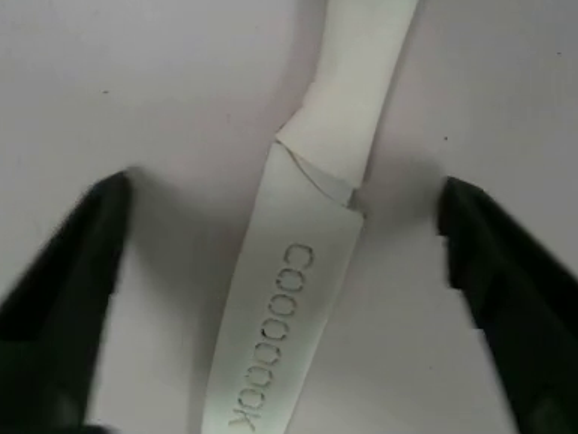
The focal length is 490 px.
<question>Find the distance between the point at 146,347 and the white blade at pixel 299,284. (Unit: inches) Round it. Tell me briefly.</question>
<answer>About 2 inches.</answer>
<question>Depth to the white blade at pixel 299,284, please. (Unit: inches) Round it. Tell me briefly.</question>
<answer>Roughly 5 inches.</answer>
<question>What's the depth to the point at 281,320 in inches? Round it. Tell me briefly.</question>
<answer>5 inches or so.</answer>
